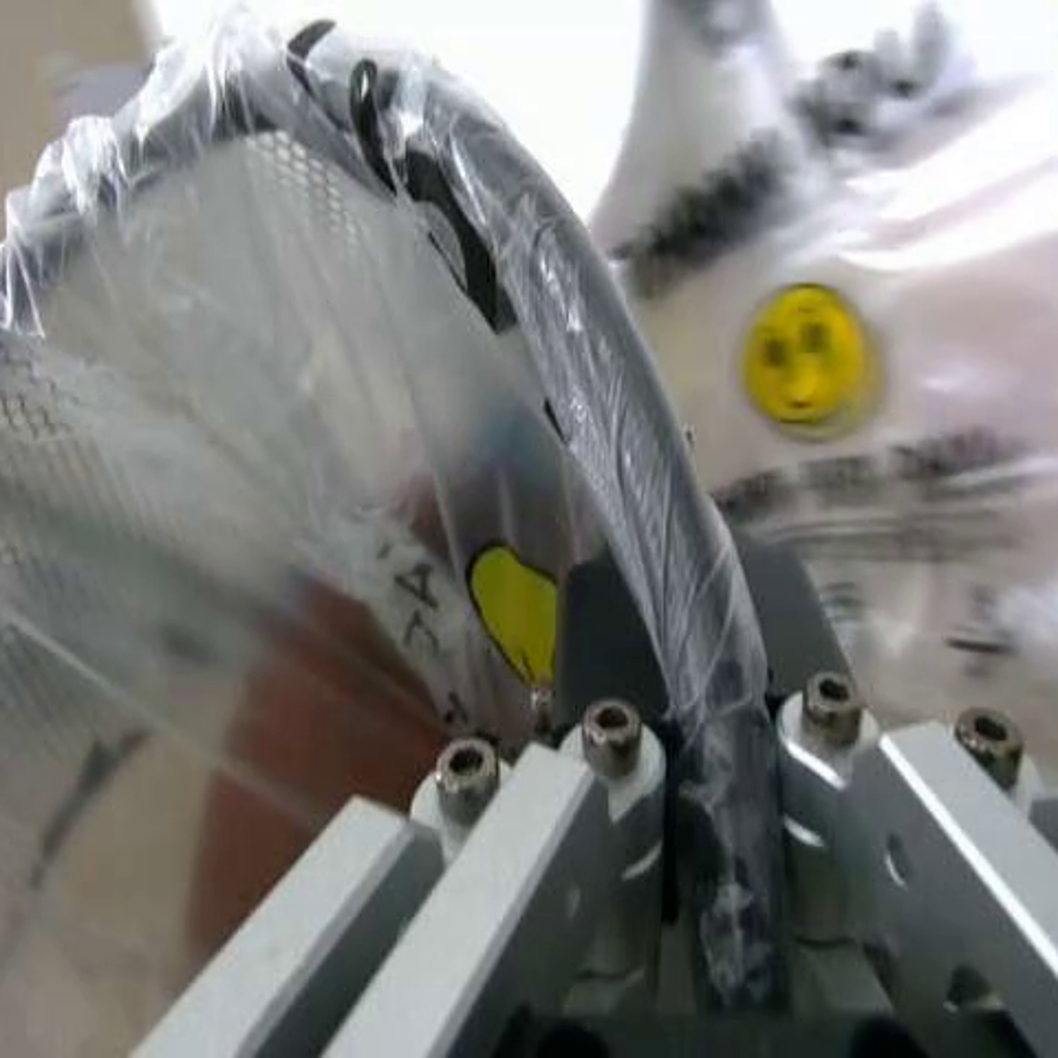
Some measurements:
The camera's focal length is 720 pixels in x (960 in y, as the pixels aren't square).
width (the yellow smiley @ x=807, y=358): 3 in
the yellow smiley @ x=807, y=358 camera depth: 16 in
